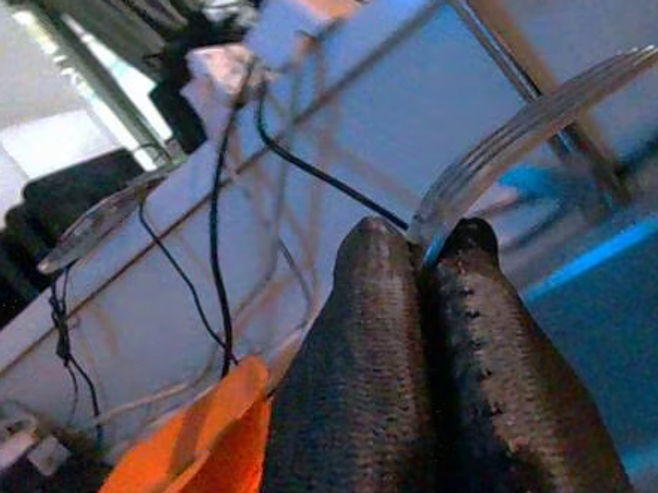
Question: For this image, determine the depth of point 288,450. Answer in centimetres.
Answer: 6.1 cm

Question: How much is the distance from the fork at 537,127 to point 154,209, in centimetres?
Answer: 52.8 cm

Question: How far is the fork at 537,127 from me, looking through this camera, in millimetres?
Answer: 95 mm

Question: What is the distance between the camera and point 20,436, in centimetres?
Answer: 74.6 cm

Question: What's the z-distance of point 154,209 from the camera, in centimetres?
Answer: 58.3 cm

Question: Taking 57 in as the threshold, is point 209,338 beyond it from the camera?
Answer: nope

